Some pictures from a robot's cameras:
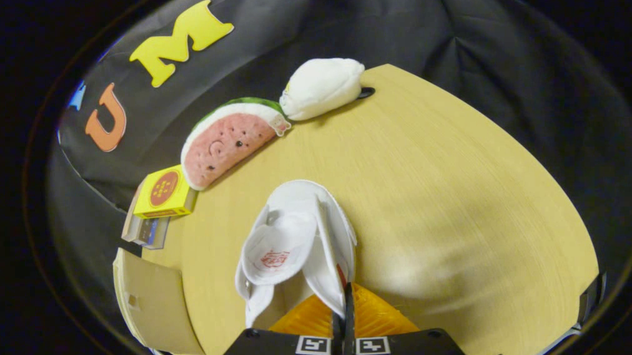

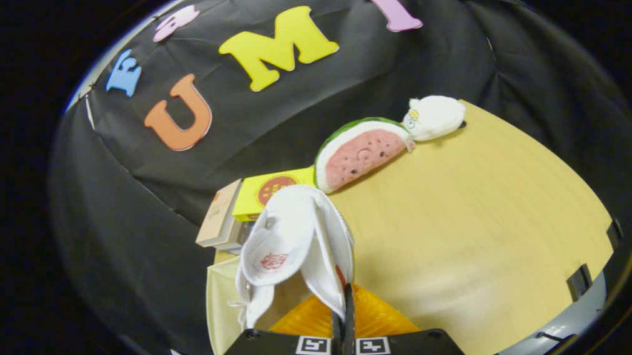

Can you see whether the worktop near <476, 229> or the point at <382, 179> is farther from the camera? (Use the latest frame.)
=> the point at <382, 179>
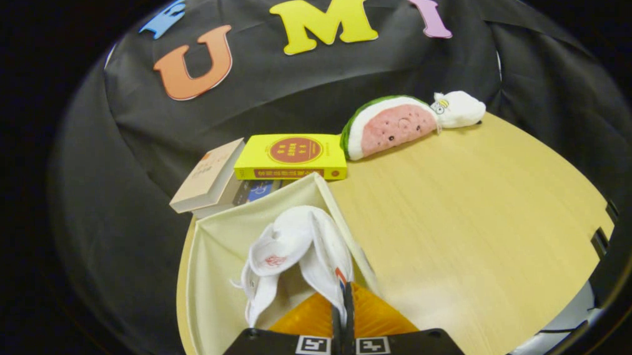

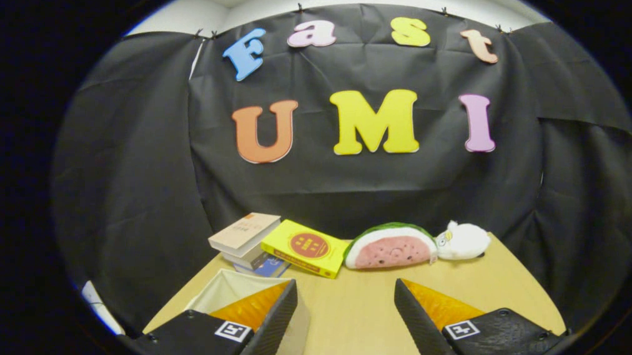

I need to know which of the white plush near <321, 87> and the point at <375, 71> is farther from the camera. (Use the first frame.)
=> the point at <375, 71>
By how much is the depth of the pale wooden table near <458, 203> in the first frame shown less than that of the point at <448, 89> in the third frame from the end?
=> 47.3 centimetres
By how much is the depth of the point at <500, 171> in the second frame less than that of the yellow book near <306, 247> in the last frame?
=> 26.2 centimetres
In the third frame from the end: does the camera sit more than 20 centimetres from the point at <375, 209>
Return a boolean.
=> true
